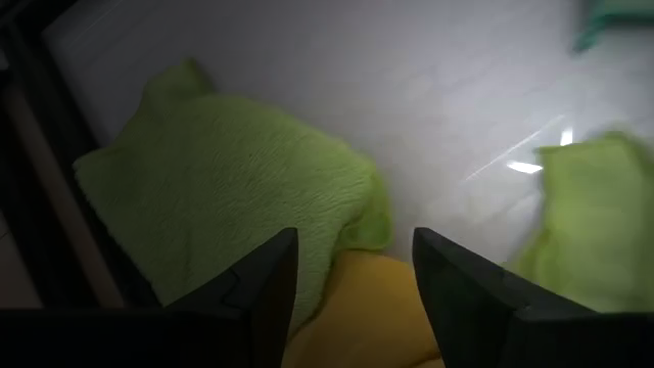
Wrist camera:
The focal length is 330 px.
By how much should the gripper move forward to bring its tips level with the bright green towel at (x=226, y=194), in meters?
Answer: 0.07
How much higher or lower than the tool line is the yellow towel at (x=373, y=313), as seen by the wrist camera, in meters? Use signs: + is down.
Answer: 0.06
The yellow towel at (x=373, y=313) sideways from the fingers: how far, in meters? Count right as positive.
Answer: 0.01
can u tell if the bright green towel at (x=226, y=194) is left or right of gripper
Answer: left
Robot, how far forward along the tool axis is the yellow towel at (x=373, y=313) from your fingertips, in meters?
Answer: 0.03
